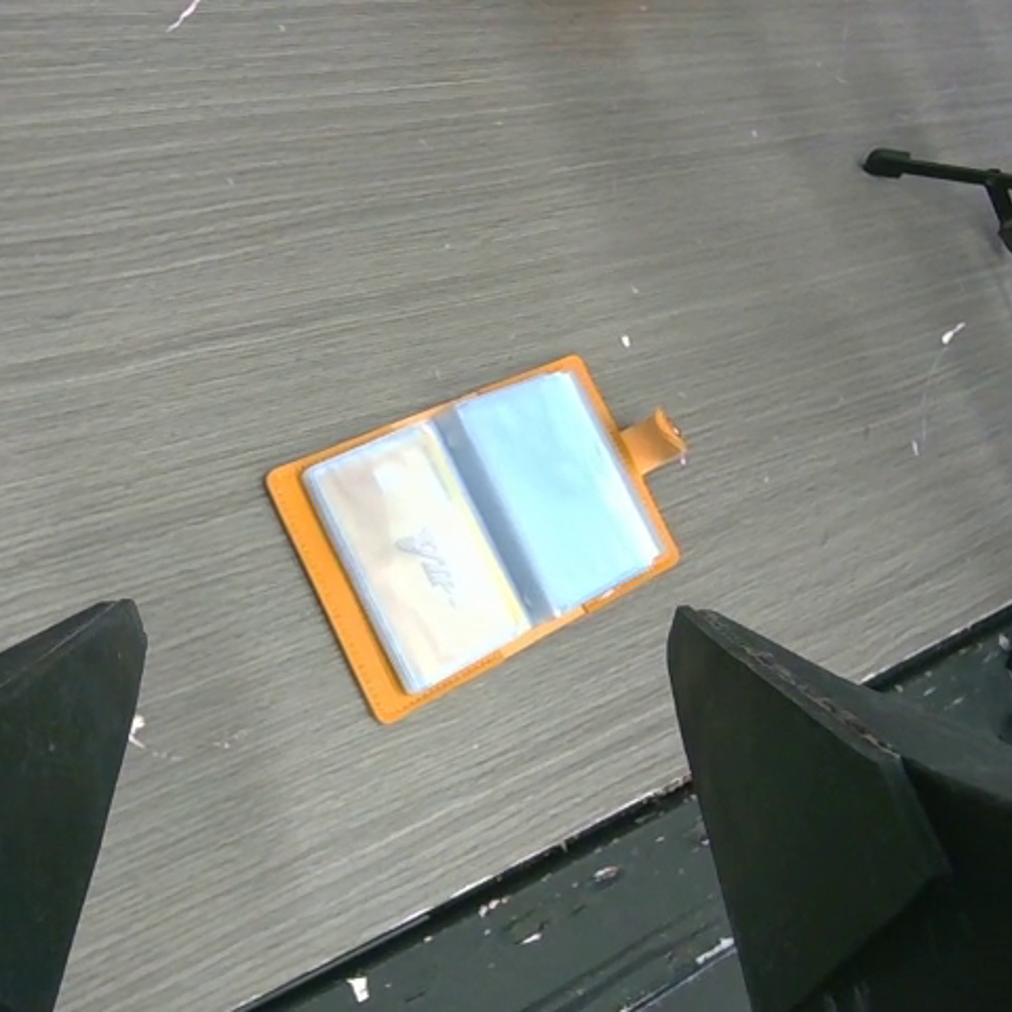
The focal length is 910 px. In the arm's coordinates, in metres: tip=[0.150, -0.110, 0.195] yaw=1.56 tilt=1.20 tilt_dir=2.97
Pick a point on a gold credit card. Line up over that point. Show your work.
Gold credit card: pixel (391, 500)
Spot straight below the gripper: (206, 706)
Error right in the image: about 0.065 m
Error up in the image: about 0.080 m
Image right, in the arm's axes = (cos(yaw), sin(yaw)) = (cos(1.56), sin(1.56)) = (0.011, 1.000)
Image up, in the arm's axes = (-sin(yaw), cos(yaw)) = (-1.000, 0.011)
Move = error right * image right + error up * image up = 0.065 * (0.011, 1.000) + 0.080 * (-1.000, 0.011) = (-0.079, 0.066) m
Goal = tip + move = (0.150, -0.110) + (-0.079, 0.066) = (0.071, -0.044) m
Length of the move = sqrt((-0.079)^2 + 0.066^2) = 0.103 m
Lined up before moving (within 0.02 m)? 0.103 >= 0.02, so no
